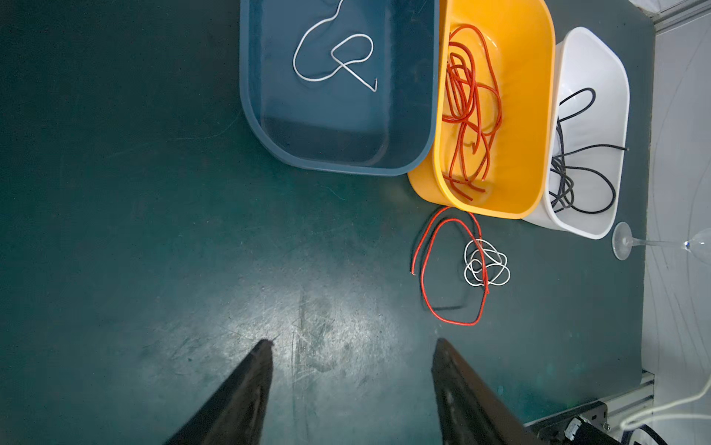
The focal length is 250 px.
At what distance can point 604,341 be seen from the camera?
1.496 feet

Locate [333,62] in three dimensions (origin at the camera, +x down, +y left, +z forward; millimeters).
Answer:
(-144, 19, 251)

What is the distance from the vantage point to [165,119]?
0.657ft

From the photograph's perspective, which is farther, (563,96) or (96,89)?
(563,96)

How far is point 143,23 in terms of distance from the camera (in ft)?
0.635

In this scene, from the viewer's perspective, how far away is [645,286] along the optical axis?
1.685 ft

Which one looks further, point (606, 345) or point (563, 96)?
point (606, 345)

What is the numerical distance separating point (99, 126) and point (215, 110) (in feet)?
0.262

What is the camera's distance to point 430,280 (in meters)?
0.304

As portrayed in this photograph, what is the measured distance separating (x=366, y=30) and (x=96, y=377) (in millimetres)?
370

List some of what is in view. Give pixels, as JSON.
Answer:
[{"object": "small white cable coil", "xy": [499, 265]}]

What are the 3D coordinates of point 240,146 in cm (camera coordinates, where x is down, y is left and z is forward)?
(-5.7, 9.9, 22.1)

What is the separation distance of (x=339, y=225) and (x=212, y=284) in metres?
0.125

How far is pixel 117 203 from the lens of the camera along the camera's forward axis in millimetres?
189

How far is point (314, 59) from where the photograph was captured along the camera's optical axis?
0.243 meters

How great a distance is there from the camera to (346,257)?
0.261 metres

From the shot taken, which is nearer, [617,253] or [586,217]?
[586,217]

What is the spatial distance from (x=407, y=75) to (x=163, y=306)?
296 mm
